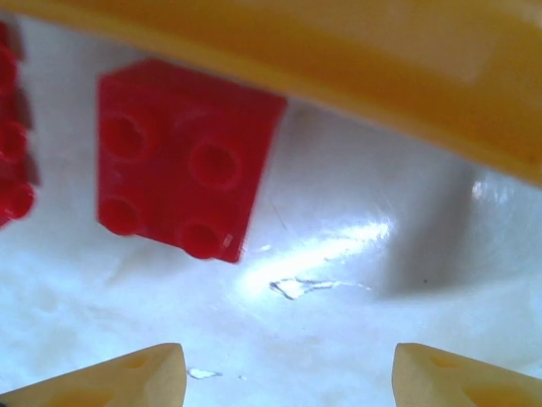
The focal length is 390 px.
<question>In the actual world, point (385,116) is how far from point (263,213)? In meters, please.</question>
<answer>0.037</answer>
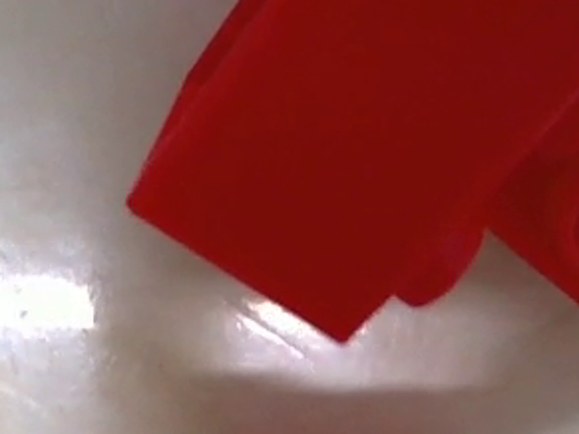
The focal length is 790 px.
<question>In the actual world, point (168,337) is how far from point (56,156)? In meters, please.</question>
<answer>0.025</answer>
